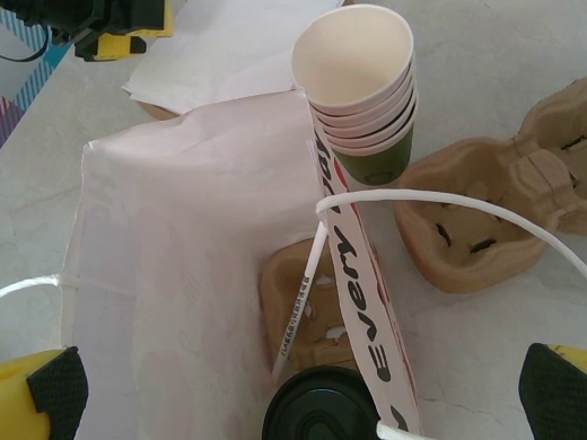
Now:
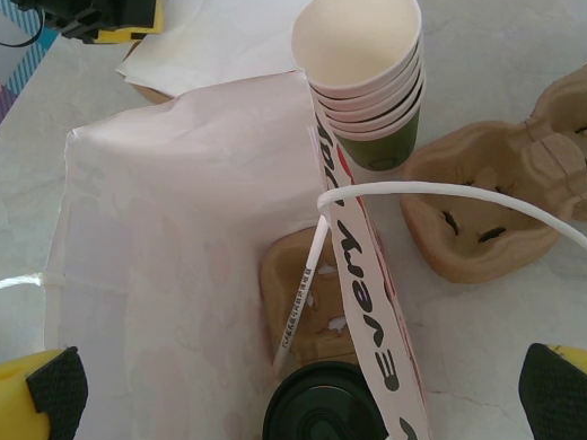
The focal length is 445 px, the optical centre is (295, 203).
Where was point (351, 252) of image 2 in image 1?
[347, 255]
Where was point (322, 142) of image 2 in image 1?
[320, 155]
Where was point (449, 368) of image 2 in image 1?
[443, 376]
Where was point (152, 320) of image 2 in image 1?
[158, 324]
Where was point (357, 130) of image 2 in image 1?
[353, 145]
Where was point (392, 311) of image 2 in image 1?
[385, 313]
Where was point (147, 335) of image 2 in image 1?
[153, 337]
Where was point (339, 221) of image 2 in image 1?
[335, 227]
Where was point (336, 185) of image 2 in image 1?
[333, 193]
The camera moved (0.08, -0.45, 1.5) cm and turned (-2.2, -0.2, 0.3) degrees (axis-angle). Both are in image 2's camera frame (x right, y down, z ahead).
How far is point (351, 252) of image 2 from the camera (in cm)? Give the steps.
Same point in image 1: (347, 255)
Lens distortion: small
With the camera's turn undone = (347, 255) rotated by (2.2, 0.2, -0.3) degrees = (349, 237)
Parallax in y = 237 - 252 = -15 px
Pixels from centre = 237 - 203 = 34 px
Depth = (focal length * move down - pixels from centre * move ahead) / parallax = (445 * (-0.45) - 34 * 1.5) / (-15) = (-200.25 - 51) / (-15) = -251.25 / (-15) = 16.8 cm
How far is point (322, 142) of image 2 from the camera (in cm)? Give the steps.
Same point in image 1: (320, 155)
Lens distortion: small
With the camera's turn undone = (320, 155) rotated by (2.2, 0.2, -0.3) degrees = (321, 137)
Parallax in y = 137 - 142 = -5 px, too small to triangulate
Depth by eye ≈ 17.2 cm
